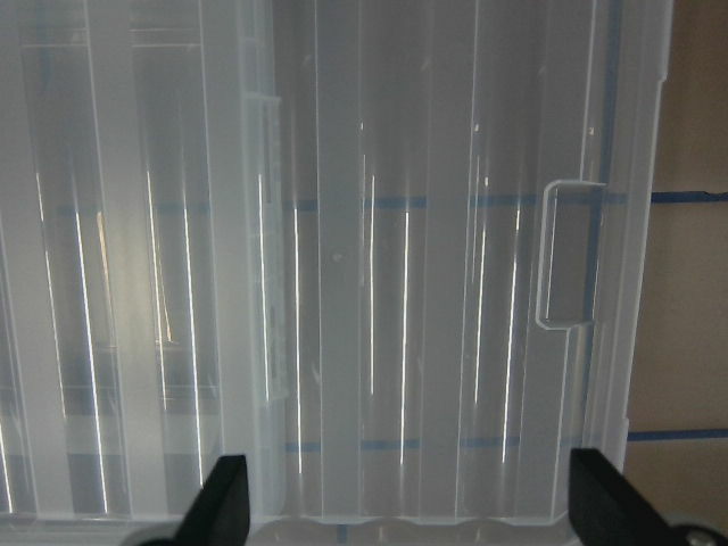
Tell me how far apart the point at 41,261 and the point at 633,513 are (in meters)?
0.413

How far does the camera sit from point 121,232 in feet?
1.283

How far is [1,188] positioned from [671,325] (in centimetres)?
58.5

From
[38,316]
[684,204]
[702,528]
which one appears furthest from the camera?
[684,204]

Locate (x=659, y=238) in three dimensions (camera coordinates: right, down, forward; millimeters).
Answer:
(273, -32, 492)

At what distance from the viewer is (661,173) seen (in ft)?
1.575

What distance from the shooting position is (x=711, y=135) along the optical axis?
1.553 feet

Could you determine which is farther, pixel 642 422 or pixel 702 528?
pixel 642 422

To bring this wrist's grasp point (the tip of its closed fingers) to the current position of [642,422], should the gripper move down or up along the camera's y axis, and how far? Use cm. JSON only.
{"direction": "down", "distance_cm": 9.3}

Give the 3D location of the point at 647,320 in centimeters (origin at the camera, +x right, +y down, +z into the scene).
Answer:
(27.1, 4.5, 50.9)

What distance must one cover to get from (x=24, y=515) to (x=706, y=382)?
2.059ft

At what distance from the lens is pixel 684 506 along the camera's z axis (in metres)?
0.554

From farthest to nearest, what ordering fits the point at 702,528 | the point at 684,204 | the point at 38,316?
1. the point at 684,204
2. the point at 38,316
3. the point at 702,528

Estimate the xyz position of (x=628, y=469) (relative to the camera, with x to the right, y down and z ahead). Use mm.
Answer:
(269, 202, 542)

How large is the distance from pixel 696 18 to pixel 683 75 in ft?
0.156

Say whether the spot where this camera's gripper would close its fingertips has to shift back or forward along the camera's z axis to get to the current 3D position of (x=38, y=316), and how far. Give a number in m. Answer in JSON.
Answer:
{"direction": "forward", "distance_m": 0.241}

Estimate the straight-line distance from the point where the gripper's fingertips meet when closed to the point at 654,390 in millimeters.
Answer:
460

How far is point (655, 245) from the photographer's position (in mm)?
494

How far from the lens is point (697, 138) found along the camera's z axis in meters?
0.474

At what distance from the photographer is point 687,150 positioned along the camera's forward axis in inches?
18.74

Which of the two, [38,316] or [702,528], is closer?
[702,528]

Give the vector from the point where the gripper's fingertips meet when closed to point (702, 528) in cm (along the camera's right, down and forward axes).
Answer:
(5.4, -0.8, -5.8)

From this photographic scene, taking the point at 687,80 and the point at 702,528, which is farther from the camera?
the point at 687,80

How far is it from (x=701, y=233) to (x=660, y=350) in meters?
0.118

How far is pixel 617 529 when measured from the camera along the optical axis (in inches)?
4.62

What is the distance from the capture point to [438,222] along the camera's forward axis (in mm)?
462

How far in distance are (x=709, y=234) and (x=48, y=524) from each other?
62.6 centimetres
